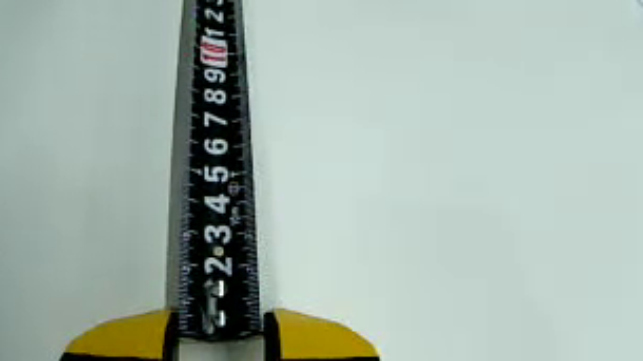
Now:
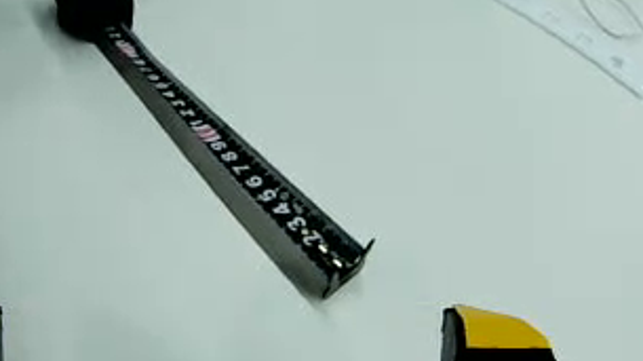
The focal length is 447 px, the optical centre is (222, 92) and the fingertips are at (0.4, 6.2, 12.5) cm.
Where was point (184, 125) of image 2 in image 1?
[195, 26]
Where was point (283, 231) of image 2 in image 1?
[191, 201]
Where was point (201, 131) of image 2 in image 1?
[209, 46]
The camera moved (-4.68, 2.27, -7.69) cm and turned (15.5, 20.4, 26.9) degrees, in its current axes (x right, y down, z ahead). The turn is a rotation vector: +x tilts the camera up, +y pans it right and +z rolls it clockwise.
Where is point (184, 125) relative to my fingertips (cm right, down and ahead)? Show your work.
Same point in image 1: (195, 26)
Lens distortion: small
With the camera's turn undone = (195, 26) rotated by (-15.5, -20.4, -26.9) degrees = (28, 205)
Shift in x = 28 - 184 = -156 px
Pixels from centre = 28 - 222 = -194 px
Depth = (focal length * move right - pixels from centre * move ahead) / shift = (447 * (-4.68) - (-194) * (-7.69)) / (-156) = (-2091.96 - 1491.86) / (-156) = -3583.82 / (-156) = 23.0 cm
Right of the camera = (x - centre x) * depth / focal length = (184 - 222) * 23.0 / 447 = -2.0 cm
Down from the camera = (y - centre y) * depth / focal length = (125 - 92) * 23.0 / 447 = 1.7 cm
From the fingertips = (right, down, depth) - fingertips = (-2.0, 1.7, 23.0) - (0.4, 6.2, 12.5) = (-2.4, -4.5, 10.5) cm
Between the fingers? no
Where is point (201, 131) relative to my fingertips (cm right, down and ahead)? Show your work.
Same point in image 1: (209, 46)
Lens distortion: small
With the camera's turn undone = (209, 46) rotated by (-15.5, -20.4, -26.9) degrees = (53, 218)
Shift in x = 53 - 201 = -148 px
Pixels from centre = 53 - 222 = -169 px
Depth = (focal length * move right - pixels from centre * move ahead) / shift = (447 * (-4.68) - (-169) * (-7.69)) / (-148) = (-2091.96 - 1299.61) / (-148) = -3391.57 / (-148) = 22.9 cm
Right of the camera = (x - centre x) * depth / focal length = (201 - 222) * 22.9 / 447 = -1.1 cm
Down from the camera = (y - centre y) * depth / focal length = (131 - 92) * 22.9 / 447 = 2.0 cm
From the fingertips = (right, down, depth) - fingertips = (-1.1, 2.0, 22.9) - (0.4, 6.2, 12.5) = (-1.5, -4.2, 10.4) cm
Between the fingers? no
